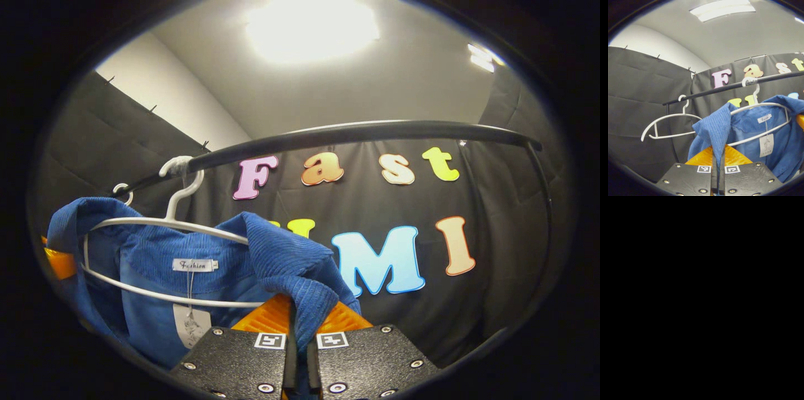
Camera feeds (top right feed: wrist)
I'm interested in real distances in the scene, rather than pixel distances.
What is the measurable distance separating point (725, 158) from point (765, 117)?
7.32 inches

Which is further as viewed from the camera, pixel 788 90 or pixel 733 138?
pixel 788 90

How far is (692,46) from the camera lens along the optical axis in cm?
194.1

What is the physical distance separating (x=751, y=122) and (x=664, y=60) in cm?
136.2

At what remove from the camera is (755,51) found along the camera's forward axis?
1.80m

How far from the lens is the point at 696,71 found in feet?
4.86

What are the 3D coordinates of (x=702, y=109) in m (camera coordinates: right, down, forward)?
(-0.039, 0.159, 1.022)

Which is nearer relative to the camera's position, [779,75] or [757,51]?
[779,75]

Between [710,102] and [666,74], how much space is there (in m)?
0.73

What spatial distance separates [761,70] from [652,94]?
1.26 m

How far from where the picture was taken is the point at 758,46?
63.02 inches

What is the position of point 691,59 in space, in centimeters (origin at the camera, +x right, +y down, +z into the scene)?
(-38.9, -109.1, 197.2)

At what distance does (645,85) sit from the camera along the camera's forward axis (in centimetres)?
77.4

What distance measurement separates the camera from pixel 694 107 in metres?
1.10

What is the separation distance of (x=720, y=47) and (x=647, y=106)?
2.25m

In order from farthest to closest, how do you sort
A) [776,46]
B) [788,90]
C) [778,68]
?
[776,46]
[778,68]
[788,90]

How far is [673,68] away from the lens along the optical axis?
1.17 m

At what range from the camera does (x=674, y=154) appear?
39.3 centimetres

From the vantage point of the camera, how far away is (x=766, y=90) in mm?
708

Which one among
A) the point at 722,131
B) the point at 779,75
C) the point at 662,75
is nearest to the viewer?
the point at 722,131

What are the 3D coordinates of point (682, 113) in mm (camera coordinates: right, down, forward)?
(-290, 206, 1018)

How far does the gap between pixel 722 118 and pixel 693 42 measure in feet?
7.82
